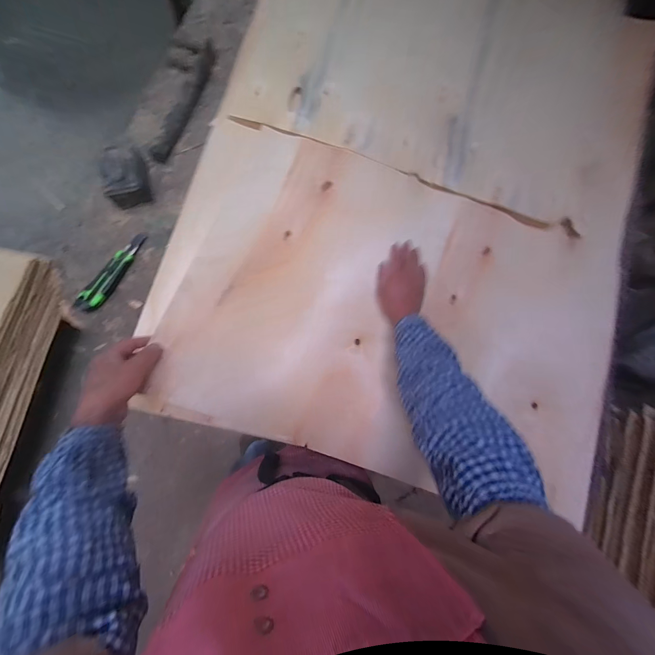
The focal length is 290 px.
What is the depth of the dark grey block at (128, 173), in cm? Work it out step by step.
Edge pixels: (118, 145), (131, 208)
Real span across the line of sight ≈ 13.5 cm
Apparent span = √((131 - 118)² + (208 - 145)²) = 64 px
Depth = focal length × real span / apparent span = 290 × 13.5 / 64 = 61.2 cm
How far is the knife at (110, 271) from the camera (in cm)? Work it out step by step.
Edge pixels: (146, 237), (79, 311)
Real span across the line of sight ≈ 20.8 cm
Apparent span = √((146 - 79)² + (311 - 237)²) = 100 px
Depth = focal length × real span / apparent span = 290 × 20.8 / 100 = 60.3 cm
